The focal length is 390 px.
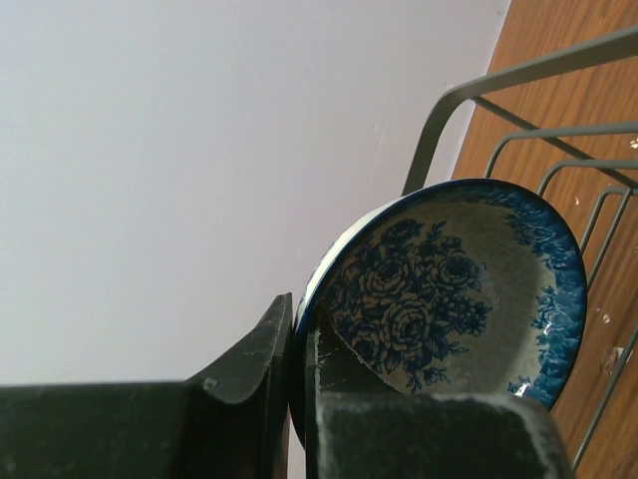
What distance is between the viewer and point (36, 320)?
439mm

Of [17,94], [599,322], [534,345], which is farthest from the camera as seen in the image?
[17,94]

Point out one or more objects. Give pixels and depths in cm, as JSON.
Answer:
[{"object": "small blue-and-white patterned bowl", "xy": [449, 289], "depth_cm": 16.0}]

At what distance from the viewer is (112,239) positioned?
1.398 ft

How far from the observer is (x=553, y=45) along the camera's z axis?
0.302 metres

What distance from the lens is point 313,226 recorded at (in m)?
0.439

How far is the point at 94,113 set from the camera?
398 millimetres

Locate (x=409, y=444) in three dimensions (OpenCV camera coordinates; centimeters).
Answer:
(0.8, 2.0, 3.8)

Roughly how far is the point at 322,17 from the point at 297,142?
0.127 m

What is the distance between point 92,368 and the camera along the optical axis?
0.456 m

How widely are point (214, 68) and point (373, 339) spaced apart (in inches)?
13.94

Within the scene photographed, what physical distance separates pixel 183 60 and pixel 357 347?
39.6 centimetres

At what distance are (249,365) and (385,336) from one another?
8.1 centimetres

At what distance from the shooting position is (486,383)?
16.6 cm

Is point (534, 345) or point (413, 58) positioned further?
point (413, 58)

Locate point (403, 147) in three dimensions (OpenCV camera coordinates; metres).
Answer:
(0.086, -0.105, 0.427)

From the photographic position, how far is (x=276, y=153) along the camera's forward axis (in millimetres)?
419

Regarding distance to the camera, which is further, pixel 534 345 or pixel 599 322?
pixel 599 322
